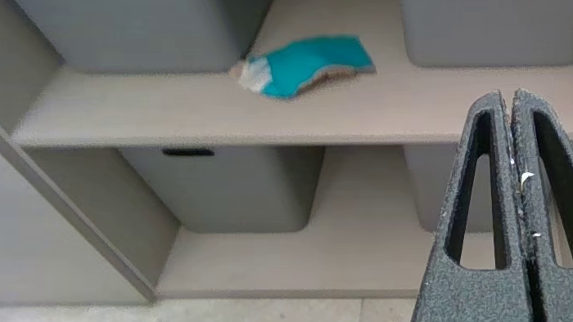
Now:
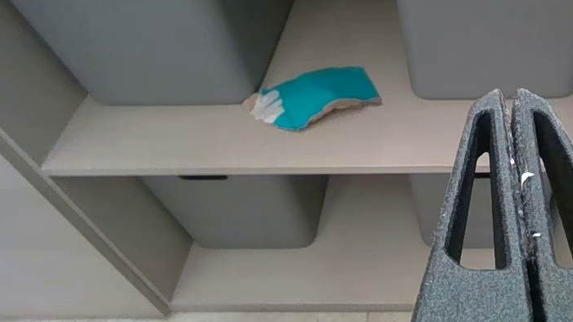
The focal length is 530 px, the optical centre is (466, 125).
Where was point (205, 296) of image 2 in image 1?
[193, 281]
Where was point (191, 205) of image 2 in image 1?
[176, 185]
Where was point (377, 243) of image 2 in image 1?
[372, 227]
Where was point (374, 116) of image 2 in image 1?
[368, 85]
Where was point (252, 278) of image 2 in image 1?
[242, 263]
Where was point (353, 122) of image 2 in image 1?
[345, 90]
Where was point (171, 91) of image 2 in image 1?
[152, 58]
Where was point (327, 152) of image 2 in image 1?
[317, 121]
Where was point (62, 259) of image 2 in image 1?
[39, 239]
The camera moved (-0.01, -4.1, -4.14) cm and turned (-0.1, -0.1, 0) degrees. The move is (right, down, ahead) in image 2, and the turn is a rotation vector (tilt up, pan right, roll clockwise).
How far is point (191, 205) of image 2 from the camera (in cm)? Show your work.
In image 1: (176, 185)
Lens distortion: small
Corrected for the turn = (176, 185) rotated by (0.1, 0.1, 0) degrees = (177, 184)
Disparity in y = 184 - 205 = -21 px
Pixels from centre = 184 - 125 = 59 px
Depth = (focal length × move down - pixels from centre × move ahead) / disparity = (530 × (-4.1) - 59 × (-4.14)) / (-21) = (-2173 - (-244.26)) / (-21) = -1928.74 / (-21) = 91.8 cm
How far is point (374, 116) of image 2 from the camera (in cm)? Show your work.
In image 1: (368, 85)
Lens distortion: small
Corrected for the turn = (368, 85) rotated by (0.1, 0.1, 0) degrees = (369, 84)
Disparity in y = 84 - 116 = -32 px
Pixels from centre = 84 - 125 = -41 px
Depth = (focal length × move down - pixels from centre × move ahead) / disparity = (530 × (-4.1) - (-41) × (-4.14)) / (-32) = (-2173 - 169.74) / (-32) = -2342.74 / (-32) = 73.2 cm
